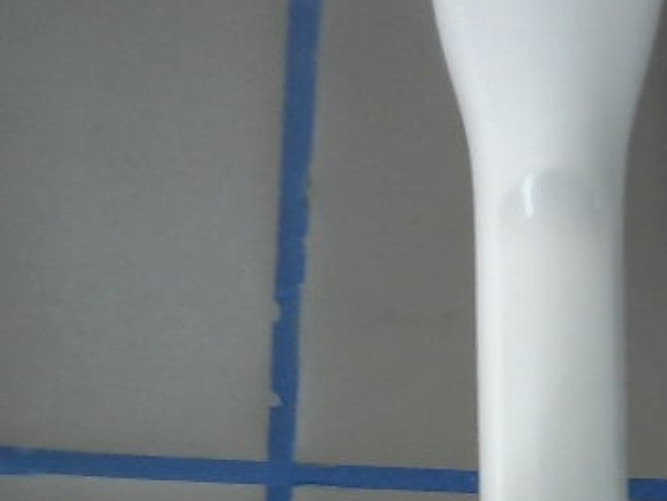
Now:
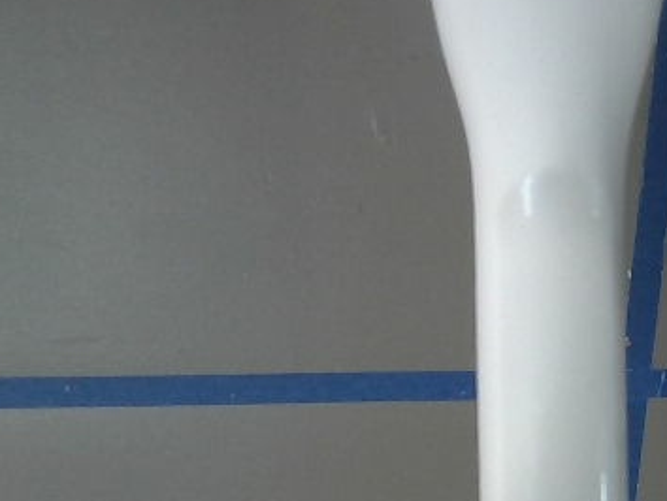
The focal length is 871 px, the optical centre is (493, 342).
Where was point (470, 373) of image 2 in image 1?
out of view
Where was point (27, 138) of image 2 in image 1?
hidden
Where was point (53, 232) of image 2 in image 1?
hidden
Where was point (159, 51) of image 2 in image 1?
hidden
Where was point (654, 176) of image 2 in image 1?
out of view
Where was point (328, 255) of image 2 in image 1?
out of view
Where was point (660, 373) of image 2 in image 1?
out of view
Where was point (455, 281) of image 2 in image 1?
out of view
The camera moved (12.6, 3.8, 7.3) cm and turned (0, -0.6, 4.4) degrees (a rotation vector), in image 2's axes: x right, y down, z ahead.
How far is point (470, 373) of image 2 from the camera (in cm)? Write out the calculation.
Same point in image 1: out of view, so can't triangulate
Depth by eye: about 27.2 cm
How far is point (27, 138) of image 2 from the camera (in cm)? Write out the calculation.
Same point in image 1: hidden, so can't triangulate
Depth by eye: about 23.2 cm
